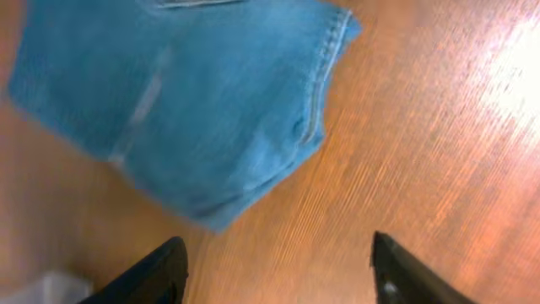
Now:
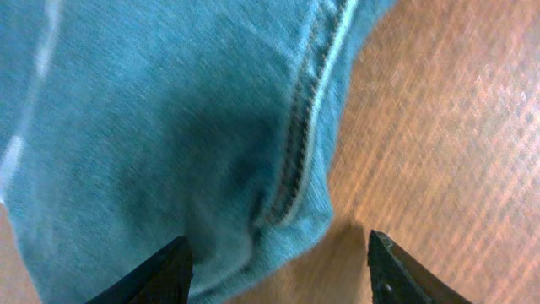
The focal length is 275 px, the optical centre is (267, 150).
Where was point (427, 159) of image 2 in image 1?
[362, 108]
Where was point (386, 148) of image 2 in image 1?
[345, 104]
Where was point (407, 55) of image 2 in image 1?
[353, 62]
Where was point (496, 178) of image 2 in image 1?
[387, 114]
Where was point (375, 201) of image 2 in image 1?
[341, 129]
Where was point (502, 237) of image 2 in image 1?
[389, 137]
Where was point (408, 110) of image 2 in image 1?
[354, 87]
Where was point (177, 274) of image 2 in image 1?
on the gripper
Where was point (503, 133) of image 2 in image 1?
[389, 95]
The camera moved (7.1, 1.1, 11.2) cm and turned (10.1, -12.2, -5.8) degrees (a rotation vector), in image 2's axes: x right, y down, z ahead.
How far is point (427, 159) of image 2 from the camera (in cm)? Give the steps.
Same point in image 1: (362, 108)
Lens distortion: small
With the camera's turn undone = (362, 108) rotated by (-10.1, 12.2, 5.8) degrees = (434, 169)
Disparity in y = 169 - 159 = 10 px
Pixels from centre = 169 - 150 = 19 px
Depth = (focal length * move down - pixels from centre * move ahead) / disparity = (275 * 1.1 - 19 * 11.2) / 10 = (302.5 - 212.8) / 10 = 89.7 / 10 = 9.0 cm
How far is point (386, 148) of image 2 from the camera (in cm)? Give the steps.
Same point in image 1: (345, 104)
Lens distortion: small
With the camera's turn undone = (345, 104) rotated by (-10.1, 12.2, 5.8) degrees = (414, 163)
Disparity in x = 414 - 386 = 28 px
Pixels from centre = 414 - 267 = 147 px
Depth = (focal length * move right - pixels from centre * move ahead) / disparity = (275 * 7.1 - 147 * 11.2) / 28 = (1952.5 - 1646.4) / 28 = 306.1 / 28 = 10.9 cm
